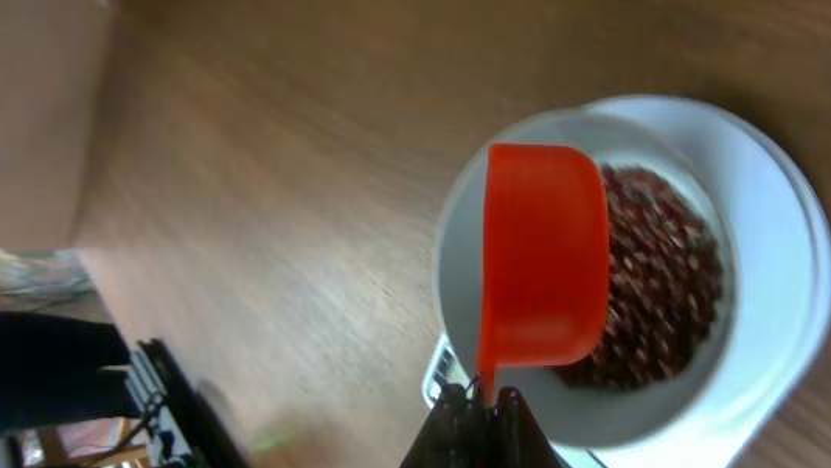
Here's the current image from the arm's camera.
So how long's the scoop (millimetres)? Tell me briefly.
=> The actual length of the scoop is close to 58mm.
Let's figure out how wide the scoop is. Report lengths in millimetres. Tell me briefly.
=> Width-wise, the scoop comes in at 32mm.
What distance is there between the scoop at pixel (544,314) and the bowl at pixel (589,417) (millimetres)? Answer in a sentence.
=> In the real scene, the scoop at pixel (544,314) and the bowl at pixel (589,417) are separated by 86mm, point to point.
